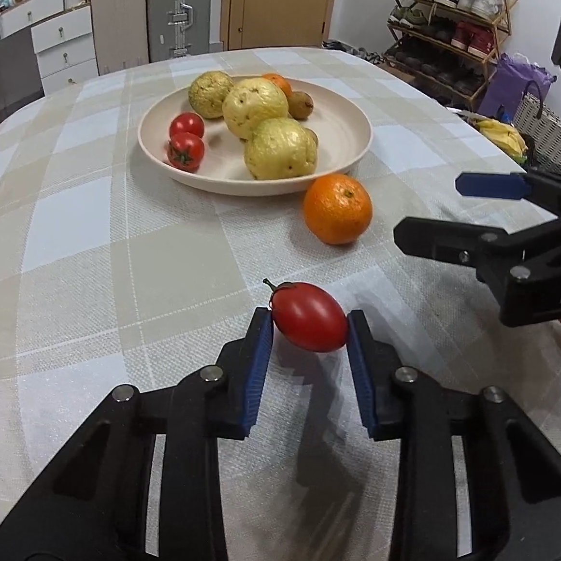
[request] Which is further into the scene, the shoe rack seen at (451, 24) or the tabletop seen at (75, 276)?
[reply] the shoe rack
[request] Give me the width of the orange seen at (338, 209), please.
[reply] 4.9 centimetres
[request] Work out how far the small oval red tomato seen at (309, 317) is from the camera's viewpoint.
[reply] 11.3 centimetres
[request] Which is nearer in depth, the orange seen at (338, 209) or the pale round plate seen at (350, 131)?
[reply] the orange
